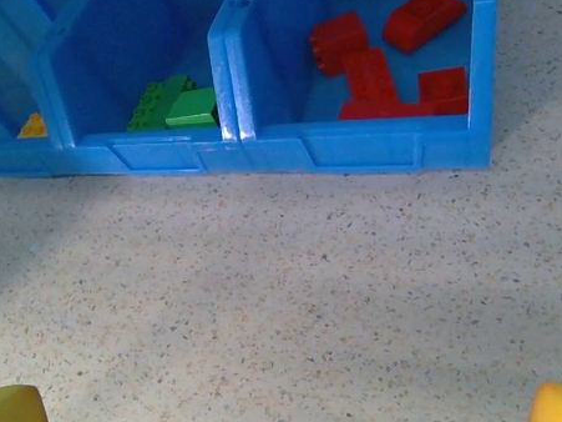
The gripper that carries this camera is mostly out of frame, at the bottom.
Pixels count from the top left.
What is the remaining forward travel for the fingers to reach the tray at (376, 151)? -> 0.224 m.
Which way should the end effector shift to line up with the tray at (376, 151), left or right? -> Right.
